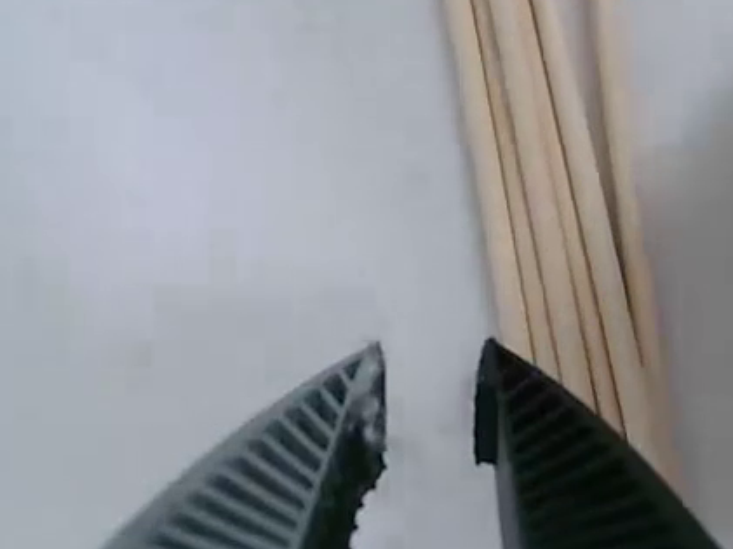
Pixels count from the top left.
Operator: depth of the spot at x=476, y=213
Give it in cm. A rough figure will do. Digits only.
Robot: 18
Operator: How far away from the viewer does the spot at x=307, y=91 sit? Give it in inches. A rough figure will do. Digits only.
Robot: 7
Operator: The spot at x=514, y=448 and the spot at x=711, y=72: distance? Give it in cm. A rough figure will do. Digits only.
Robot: 11
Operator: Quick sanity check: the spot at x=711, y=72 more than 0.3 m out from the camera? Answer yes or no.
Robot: No
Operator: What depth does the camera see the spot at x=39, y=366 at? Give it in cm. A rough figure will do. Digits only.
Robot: 20
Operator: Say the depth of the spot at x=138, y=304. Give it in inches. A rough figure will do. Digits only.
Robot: 8
